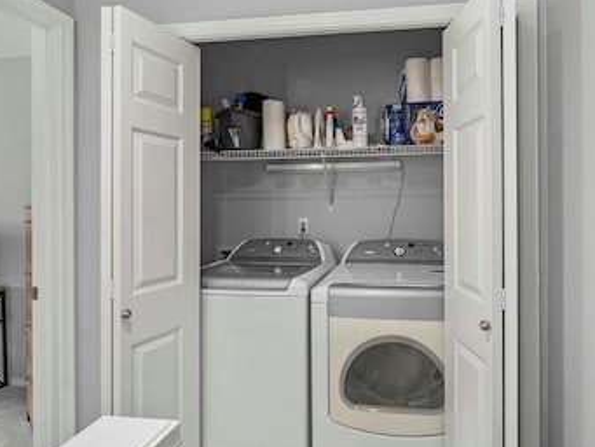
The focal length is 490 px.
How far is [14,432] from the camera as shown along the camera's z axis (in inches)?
127

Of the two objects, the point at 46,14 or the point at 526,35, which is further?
the point at 46,14

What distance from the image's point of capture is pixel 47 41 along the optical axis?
91.1 inches

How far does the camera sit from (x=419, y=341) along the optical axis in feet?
6.61

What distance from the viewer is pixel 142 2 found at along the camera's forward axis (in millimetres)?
2337

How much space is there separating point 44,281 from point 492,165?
1975 millimetres

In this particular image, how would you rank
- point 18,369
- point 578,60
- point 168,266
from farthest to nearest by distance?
point 18,369
point 168,266
point 578,60

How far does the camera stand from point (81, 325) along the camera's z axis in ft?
7.85

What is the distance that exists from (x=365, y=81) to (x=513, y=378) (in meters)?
1.93

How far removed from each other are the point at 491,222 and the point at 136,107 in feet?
4.47

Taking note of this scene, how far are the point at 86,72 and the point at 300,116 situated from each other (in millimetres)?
1015

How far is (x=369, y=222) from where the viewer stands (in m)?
2.84

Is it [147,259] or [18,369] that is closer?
[147,259]

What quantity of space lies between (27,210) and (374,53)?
95.6 inches

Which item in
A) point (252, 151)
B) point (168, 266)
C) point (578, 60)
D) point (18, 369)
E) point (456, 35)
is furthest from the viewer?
point (18, 369)

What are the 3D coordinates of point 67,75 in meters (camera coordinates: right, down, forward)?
(-1.01, -0.66, 2.34)

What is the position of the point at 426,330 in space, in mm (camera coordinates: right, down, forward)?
(549, 451, 2004)

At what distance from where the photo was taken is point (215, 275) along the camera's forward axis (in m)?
2.41

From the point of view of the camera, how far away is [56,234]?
233 centimetres

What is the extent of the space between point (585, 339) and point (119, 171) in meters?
1.67

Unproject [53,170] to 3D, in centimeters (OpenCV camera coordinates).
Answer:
(-106, -24, 232)

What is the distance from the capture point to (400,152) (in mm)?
2410

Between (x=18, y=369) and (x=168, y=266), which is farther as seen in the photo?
(x=18, y=369)
